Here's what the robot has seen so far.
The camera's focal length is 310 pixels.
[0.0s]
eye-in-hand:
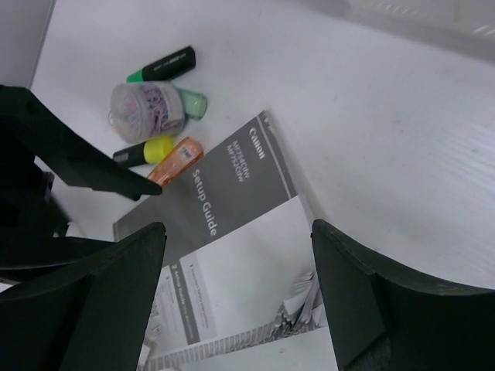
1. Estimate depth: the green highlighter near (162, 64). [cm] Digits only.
34.5
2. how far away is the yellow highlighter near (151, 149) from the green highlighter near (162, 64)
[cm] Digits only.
9.7
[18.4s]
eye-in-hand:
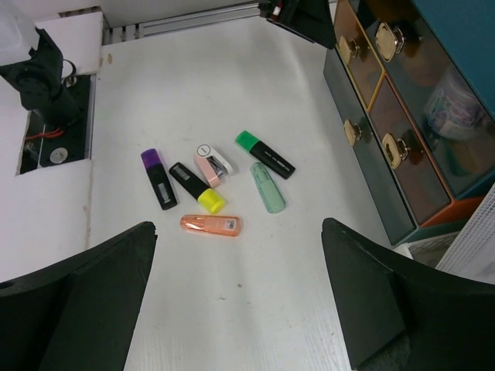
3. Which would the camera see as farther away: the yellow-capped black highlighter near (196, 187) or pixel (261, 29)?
pixel (261, 29)
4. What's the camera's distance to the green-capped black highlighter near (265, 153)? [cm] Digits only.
46.5
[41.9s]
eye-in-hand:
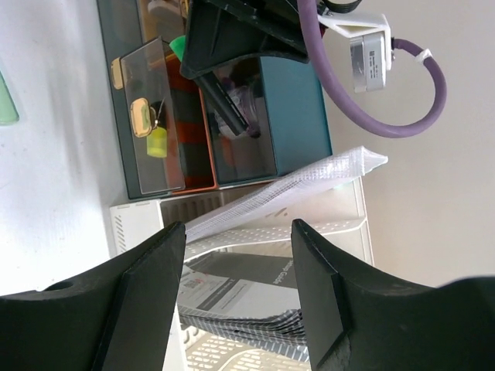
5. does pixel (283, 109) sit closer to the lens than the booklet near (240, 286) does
yes
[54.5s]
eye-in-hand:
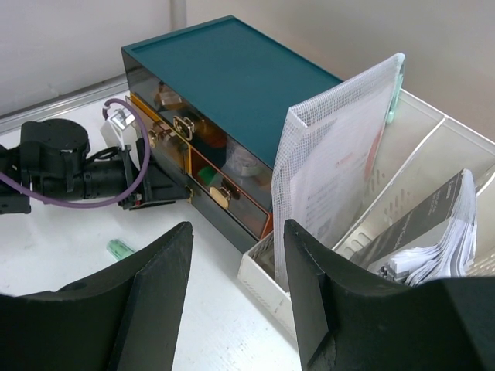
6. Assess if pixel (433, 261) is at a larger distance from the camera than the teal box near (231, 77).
no
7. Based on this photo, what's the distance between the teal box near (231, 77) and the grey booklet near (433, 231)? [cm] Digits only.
33.0
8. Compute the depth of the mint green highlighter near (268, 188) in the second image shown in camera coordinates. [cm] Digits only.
44.0
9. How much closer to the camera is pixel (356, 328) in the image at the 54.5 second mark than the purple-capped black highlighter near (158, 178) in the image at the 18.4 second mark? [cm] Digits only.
40.6
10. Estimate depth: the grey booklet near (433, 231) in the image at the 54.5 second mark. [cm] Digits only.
31.5
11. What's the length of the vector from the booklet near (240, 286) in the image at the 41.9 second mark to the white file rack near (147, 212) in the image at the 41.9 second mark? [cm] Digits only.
16.3
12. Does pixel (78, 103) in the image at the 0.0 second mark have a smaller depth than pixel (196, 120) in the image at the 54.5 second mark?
no
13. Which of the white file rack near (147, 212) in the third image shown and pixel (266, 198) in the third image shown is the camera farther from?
white file rack near (147, 212) in the third image shown
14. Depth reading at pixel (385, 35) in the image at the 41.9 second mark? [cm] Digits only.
20.7
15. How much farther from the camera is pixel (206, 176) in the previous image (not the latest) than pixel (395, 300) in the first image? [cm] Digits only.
31.3
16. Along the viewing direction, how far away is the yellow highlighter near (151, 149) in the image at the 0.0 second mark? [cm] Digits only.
34.9
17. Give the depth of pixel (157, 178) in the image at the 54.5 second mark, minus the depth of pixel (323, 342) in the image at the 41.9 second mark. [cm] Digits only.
38.6
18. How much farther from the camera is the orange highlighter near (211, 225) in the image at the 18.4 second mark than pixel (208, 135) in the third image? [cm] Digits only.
7.7
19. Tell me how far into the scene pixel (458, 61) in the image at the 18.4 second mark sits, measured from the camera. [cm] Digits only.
23.3
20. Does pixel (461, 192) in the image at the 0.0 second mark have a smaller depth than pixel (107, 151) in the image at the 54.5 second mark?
yes
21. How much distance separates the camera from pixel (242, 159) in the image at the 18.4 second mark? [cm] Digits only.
47.9
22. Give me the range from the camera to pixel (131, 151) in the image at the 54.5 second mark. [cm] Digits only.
46.1
